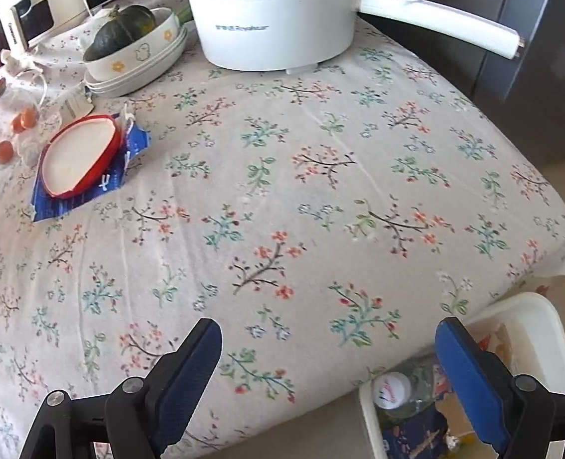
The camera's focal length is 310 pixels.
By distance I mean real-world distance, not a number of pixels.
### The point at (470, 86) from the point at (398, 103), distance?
My estimate is 24.9 cm.

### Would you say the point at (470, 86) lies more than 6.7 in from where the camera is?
yep

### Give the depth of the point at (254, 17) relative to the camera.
Roughly 27.4 cm from the viewpoint.

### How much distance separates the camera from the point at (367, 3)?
It's roughly 28.0 cm from the lens.

